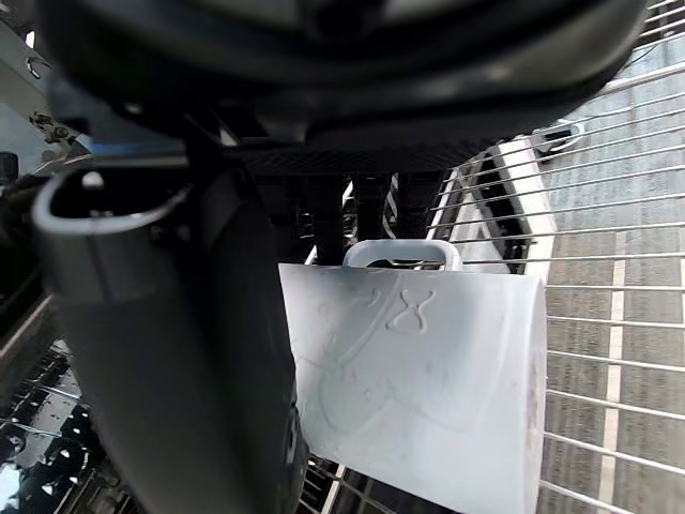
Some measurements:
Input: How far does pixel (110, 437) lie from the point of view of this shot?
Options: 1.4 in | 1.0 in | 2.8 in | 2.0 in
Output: 2.0 in
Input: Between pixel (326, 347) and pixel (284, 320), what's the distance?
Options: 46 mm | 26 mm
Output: 26 mm
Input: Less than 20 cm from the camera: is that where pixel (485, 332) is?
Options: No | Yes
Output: Yes
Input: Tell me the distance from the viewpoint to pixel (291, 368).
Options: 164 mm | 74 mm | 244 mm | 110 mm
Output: 74 mm
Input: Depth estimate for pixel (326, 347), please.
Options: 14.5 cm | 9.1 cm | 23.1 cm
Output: 9.1 cm
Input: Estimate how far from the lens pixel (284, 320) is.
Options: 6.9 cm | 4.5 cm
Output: 6.9 cm
